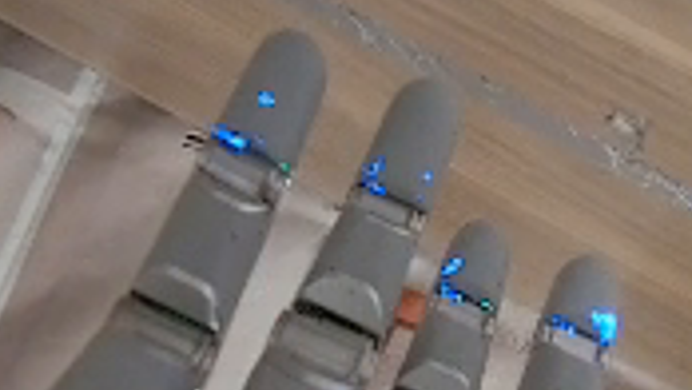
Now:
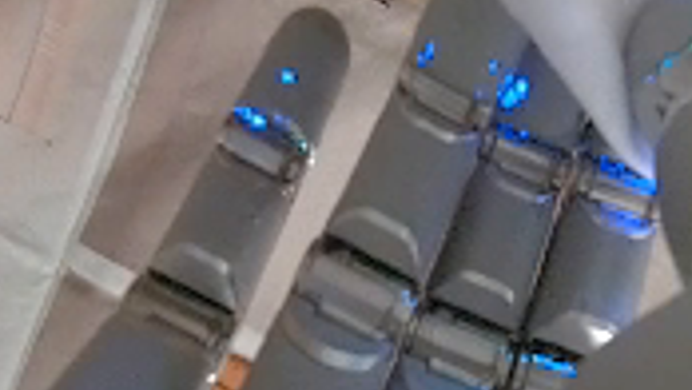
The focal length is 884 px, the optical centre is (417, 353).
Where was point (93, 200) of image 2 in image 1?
out of view
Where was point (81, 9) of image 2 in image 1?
out of view
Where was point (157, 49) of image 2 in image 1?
[48, 216]
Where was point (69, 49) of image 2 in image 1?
out of view
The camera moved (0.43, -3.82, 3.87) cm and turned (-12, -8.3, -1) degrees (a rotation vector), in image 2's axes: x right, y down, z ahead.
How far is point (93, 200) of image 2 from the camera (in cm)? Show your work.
In image 1: out of view, so can't triangulate
Estimated depth ≈ 57.8 cm
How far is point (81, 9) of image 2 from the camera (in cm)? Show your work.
In image 1: out of view, so can't triangulate
Estimated depth ≈ 57.6 cm
